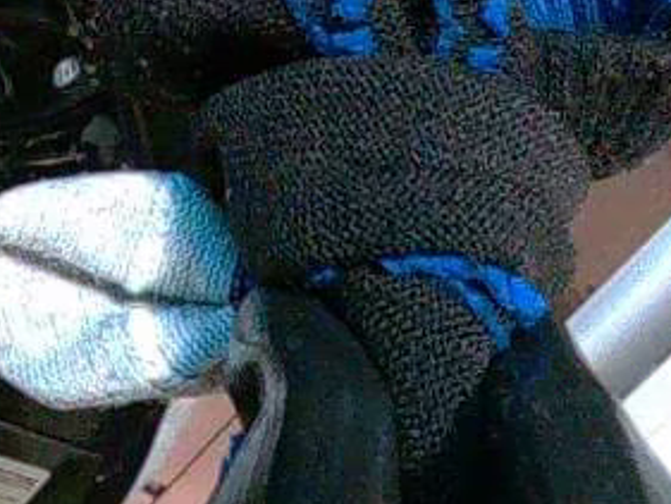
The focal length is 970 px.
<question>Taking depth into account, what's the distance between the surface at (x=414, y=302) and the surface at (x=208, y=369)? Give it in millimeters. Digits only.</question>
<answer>31</answer>
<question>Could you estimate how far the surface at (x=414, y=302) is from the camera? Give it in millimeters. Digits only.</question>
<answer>82</answer>
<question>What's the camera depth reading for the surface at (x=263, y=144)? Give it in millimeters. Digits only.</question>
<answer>93</answer>
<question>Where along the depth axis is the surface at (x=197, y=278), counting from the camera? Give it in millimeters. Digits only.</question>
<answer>107</answer>
